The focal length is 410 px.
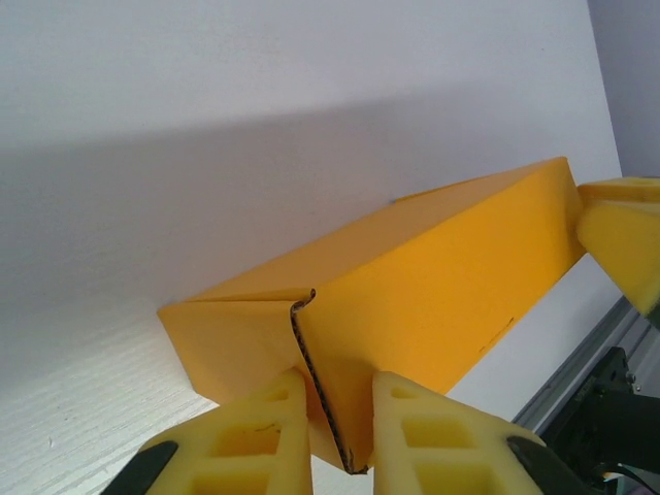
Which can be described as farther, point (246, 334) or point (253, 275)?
point (253, 275)

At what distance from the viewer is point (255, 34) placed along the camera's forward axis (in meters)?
0.194

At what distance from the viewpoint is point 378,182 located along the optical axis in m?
0.238

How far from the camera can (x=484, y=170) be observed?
30.9 cm

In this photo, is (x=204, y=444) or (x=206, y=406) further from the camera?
(x=206, y=406)

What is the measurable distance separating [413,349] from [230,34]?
164 millimetres

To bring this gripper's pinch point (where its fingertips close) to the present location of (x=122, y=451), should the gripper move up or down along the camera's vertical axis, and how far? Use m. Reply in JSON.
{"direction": "down", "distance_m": 0.040}

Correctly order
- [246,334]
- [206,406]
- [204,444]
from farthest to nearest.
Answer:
[206,406] > [246,334] > [204,444]

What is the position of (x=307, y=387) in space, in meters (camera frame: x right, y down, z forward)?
(-0.004, 0.031, 0.088)

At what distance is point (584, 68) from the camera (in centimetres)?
45.2

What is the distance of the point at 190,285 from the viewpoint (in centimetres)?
16.6

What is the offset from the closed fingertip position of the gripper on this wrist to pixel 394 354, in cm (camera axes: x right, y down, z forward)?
(1.5, -0.8, 0.8)

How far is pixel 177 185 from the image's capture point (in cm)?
16.6

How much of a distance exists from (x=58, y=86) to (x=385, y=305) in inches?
5.45

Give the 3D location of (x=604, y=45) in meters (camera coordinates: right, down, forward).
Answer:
(0.345, -0.251, 0.498)

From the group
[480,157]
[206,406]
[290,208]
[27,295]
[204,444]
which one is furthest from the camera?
[480,157]

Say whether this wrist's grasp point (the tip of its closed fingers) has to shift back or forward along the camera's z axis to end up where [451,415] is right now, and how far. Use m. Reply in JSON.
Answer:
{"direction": "back", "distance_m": 0.023}

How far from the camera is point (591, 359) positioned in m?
0.374

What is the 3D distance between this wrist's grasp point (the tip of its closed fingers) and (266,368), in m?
0.021

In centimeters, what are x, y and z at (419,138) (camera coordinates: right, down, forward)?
(6.0, -7.1, 26.4)

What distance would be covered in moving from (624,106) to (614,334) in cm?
29.4

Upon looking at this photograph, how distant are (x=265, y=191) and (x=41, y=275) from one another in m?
0.095

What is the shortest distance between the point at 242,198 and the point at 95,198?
2.34 inches

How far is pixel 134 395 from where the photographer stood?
5.92 inches

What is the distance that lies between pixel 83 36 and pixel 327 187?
12.1cm

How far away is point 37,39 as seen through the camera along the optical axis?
0.460 ft
